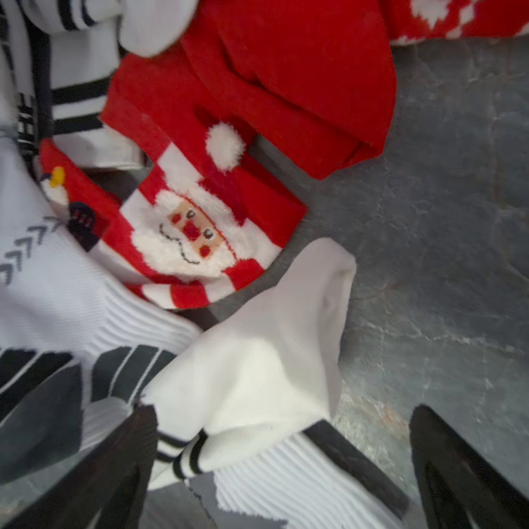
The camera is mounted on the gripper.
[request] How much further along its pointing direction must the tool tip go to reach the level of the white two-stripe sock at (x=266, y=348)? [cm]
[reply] 3.0 cm
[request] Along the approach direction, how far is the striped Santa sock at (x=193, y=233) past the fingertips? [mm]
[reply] 77 mm
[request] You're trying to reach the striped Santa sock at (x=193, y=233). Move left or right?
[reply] left
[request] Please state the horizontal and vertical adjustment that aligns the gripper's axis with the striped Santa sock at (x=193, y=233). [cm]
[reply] 4.5 cm left, 3.0 cm up
